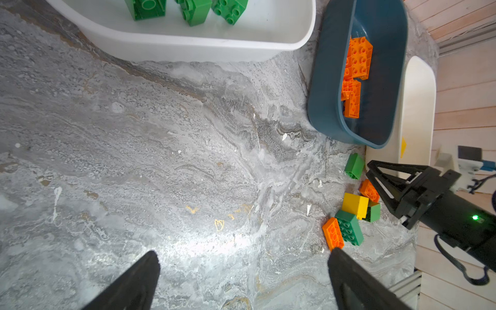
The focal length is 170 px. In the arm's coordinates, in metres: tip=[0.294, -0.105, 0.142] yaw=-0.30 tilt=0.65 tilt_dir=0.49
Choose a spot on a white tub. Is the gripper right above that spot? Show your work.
White tub: at (272, 28)
Going straight down, the gripper lands at: (189, 203)
Offset right in the picture ≈ 0.112 m
Offset up in the picture ≈ 0.220 m
Picture right, in the arm's axes = (cos(yaw), sin(yaw)) = (cos(-0.30), sin(-0.30)) = (0.955, -0.296)
Picture up, in the arm's axes = (-sin(yaw), cos(yaw)) = (0.296, 0.955)
Move = offset right × picture right + offset up × picture up = 0.112 × (0.955, -0.296) + 0.220 × (0.296, 0.955) = (0.172, 0.177) m
Goal = tip + move = (0.294, -0.105) + (0.172, 0.177) = (0.466, 0.072) m
Distance to move = √(0.172² + 0.177²) = 0.247 m
Lined up (within 0.02 m)? 0.247 ≥ 0.02, so no
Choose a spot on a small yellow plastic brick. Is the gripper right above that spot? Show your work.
Small yellow plastic brick: at (355, 203)
Going straight down, the gripper lands at: (189, 203)
Offset right in the picture ≈ 0.310 m
Offset up in the picture ≈ -0.035 m
Picture right, in the arm's axes = (cos(yaw), sin(yaw)) = (cos(-0.30), sin(-0.30)) = (0.955, -0.296)
Picture up, in the arm's axes = (-sin(yaw), cos(yaw)) = (0.296, 0.955)
Move = offset right × picture right + offset up × picture up = 0.310 × (0.955, -0.296) + (-0.035) × (0.296, 0.955) = (0.286, -0.125) m
Goal = tip + move = (0.294, -0.105) + (0.286, -0.125) = (0.580, -0.230) m
Distance to move = √(0.286² + (-0.125)²) = 0.312 m
Lined up (within 0.02 m)? 0.312 ≥ 0.02, so no
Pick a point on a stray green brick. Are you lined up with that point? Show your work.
Stray green brick: at (352, 234)
Going straight down, the gripper lands at: (189, 203)
Offset right in the picture ≈ 0.302 m
Offset up in the picture ≈ -0.089 m
Picture right, in the arm's axes = (cos(yaw), sin(yaw)) = (cos(-0.30), sin(-0.30)) = (0.955, -0.296)
Picture up, in the arm's axes = (-sin(yaw), cos(yaw)) = (0.296, 0.955)
Move = offset right × picture right + offset up × picture up = 0.302 × (0.955, -0.296) + (-0.089) × (0.296, 0.955) = (0.262, -0.174) m
Goal = tip + move = (0.294, -0.105) + (0.262, -0.174) = (0.556, -0.279) m
Distance to move = √(0.262² + (-0.174)²) = 0.315 m
Lined up (within 0.02 m)? 0.315 ≥ 0.02, so no
